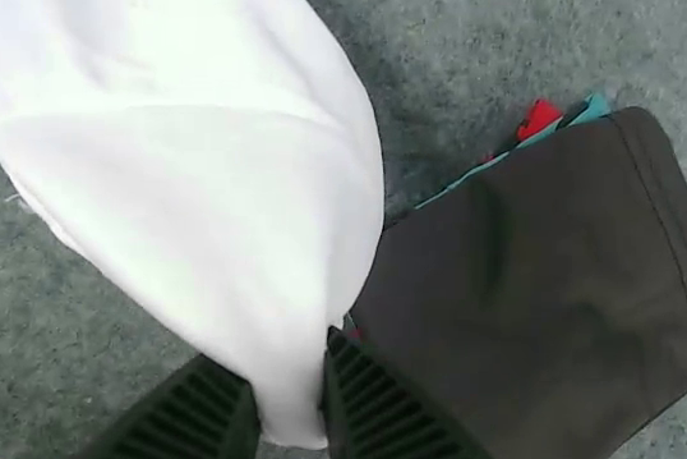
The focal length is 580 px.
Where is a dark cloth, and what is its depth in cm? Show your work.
Location: (552, 299)
Edge pixels: (469, 179), (659, 412)
Span in pixels = √((659 − 469)² + (412 − 179)²) = 301 px
Real span ≈ 14.9 cm
Depth = focal length × real span ÷ span in pixels = 580 × 14.9 ÷ 301 = 28.7 cm
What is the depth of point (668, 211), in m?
0.29
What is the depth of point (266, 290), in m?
0.12
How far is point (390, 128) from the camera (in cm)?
30.0
